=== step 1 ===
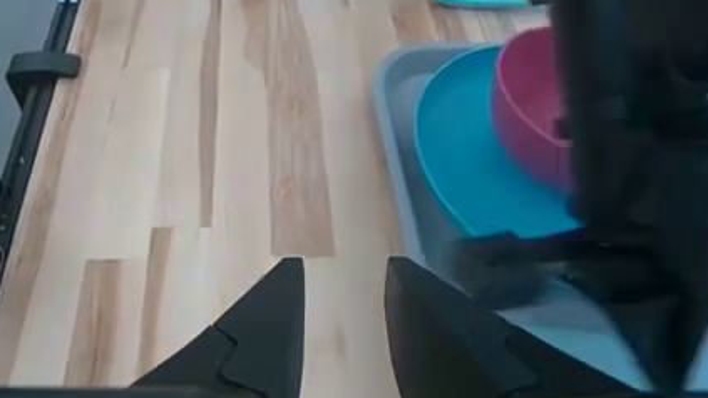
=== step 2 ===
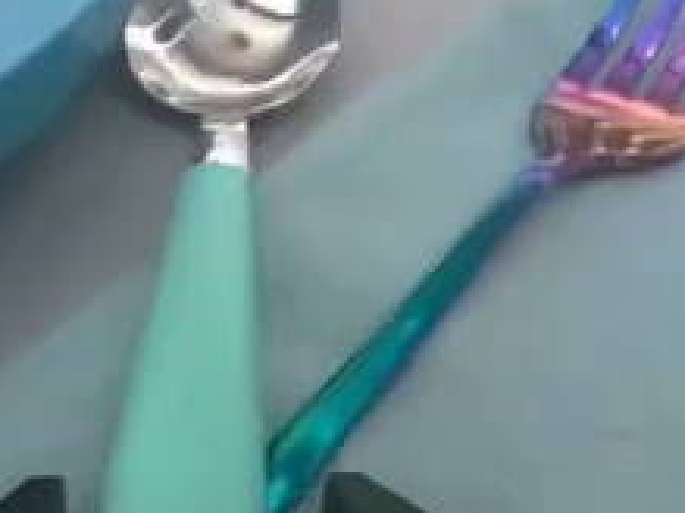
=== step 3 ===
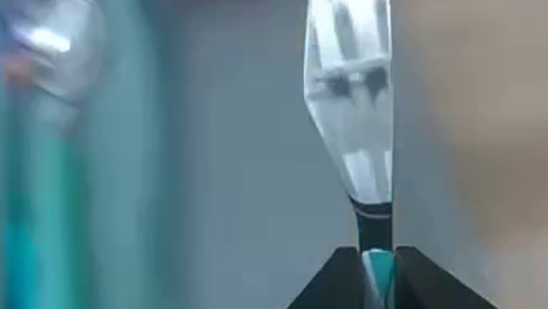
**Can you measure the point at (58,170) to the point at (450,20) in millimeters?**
~165 mm.

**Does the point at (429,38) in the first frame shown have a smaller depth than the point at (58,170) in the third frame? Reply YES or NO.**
NO.

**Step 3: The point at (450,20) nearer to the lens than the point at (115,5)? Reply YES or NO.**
YES.

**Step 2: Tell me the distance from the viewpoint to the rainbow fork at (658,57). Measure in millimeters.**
~160 mm.

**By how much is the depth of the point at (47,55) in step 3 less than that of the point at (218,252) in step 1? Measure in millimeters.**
137 mm.

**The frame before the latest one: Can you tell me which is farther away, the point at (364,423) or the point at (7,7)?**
The point at (7,7).

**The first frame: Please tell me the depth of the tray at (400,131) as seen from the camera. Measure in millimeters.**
~478 mm.

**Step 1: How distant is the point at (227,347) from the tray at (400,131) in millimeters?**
~422 mm.

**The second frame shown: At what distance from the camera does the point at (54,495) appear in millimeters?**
~94 mm.

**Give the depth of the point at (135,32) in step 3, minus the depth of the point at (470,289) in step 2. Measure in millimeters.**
112 mm.

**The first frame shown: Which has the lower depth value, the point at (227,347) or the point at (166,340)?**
The point at (227,347).

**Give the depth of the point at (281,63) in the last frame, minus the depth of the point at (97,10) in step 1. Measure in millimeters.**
-299 mm.

